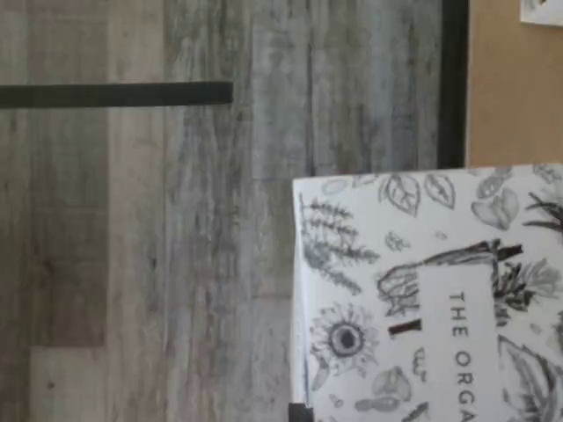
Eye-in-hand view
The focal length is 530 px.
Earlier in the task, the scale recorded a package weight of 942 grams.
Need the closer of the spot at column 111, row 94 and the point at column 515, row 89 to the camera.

point at column 515, row 89

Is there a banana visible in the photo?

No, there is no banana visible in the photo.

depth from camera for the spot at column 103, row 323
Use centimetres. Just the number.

43.9

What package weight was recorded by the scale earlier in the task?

942 grams

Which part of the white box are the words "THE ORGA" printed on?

The words are printed on a plain white panel amid the drawings on the box.

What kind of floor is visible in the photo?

The floor consists of greyish, weathered-looking wood-style planks.

